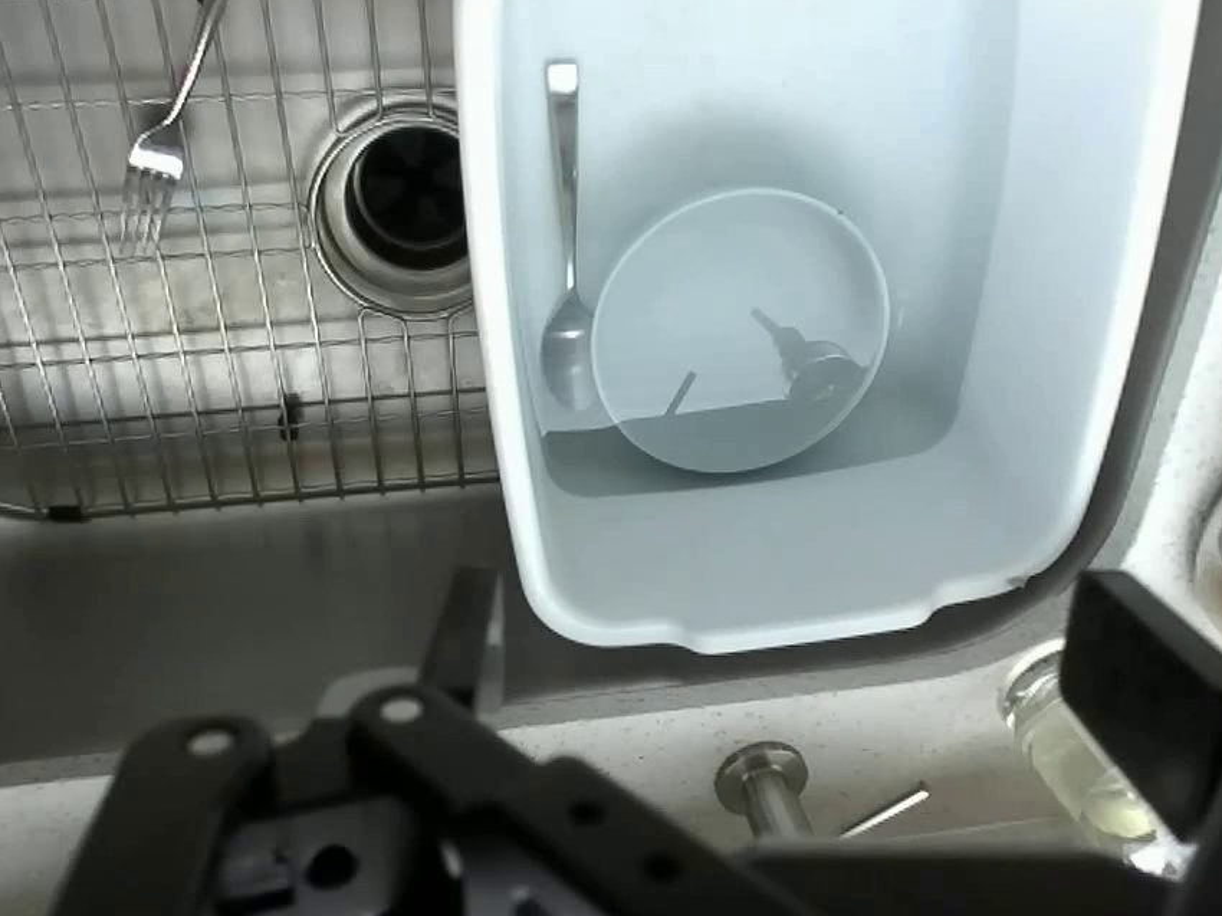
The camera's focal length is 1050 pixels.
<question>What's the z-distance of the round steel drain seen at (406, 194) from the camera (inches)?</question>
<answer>About 24.9 inches from the camera.</answer>
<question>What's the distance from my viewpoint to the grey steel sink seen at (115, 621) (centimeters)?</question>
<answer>The grey steel sink seen at (115, 621) sits about 61.1 centimeters away.</answer>
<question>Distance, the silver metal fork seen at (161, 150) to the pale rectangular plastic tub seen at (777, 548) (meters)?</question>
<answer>approx 0.397 meters</answer>
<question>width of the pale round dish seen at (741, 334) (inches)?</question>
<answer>6.6 inches wide.</answer>
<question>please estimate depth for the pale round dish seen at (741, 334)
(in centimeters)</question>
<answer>59.2 centimeters or so.</answer>
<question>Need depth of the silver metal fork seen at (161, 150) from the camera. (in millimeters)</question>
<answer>It's roughly 577 millimeters from the lens.</answer>
